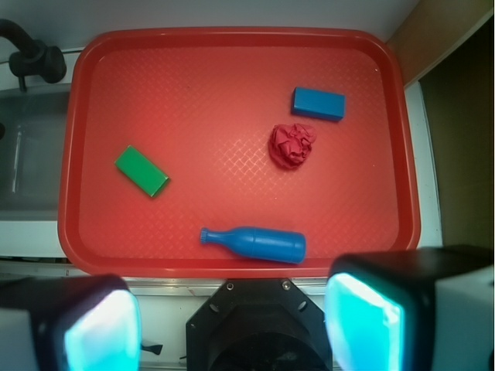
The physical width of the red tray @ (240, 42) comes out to forty centimetres.
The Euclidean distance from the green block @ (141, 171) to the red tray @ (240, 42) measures twenty centimetres.
